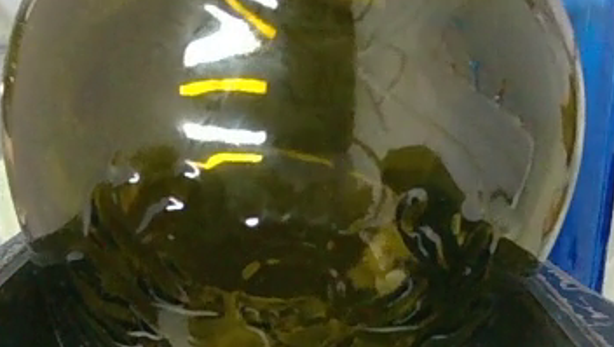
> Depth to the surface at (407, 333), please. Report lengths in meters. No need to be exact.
0.08 meters
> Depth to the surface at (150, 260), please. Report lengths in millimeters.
78 millimeters
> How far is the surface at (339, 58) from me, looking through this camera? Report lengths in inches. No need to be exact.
3 inches
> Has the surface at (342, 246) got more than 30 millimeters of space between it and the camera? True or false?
true
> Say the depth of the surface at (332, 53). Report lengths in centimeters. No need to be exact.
7 centimeters
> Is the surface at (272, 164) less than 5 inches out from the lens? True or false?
true
